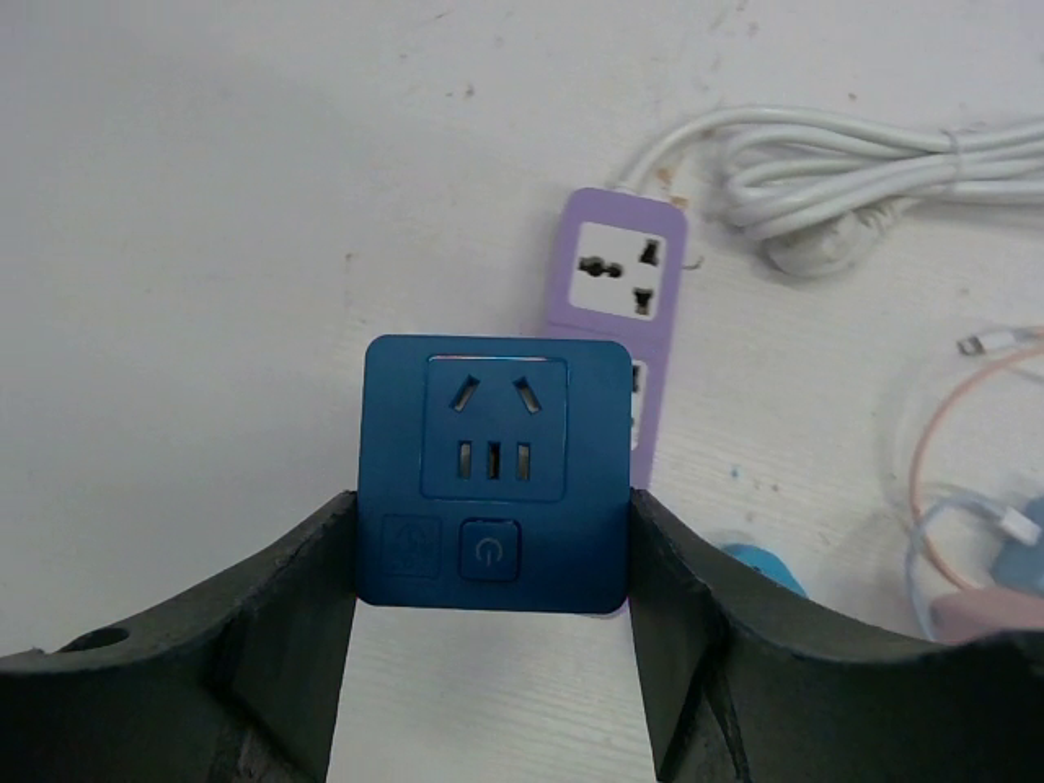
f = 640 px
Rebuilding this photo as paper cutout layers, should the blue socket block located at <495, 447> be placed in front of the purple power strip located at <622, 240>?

yes

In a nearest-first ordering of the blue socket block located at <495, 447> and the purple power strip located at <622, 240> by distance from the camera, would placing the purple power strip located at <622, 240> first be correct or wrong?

wrong

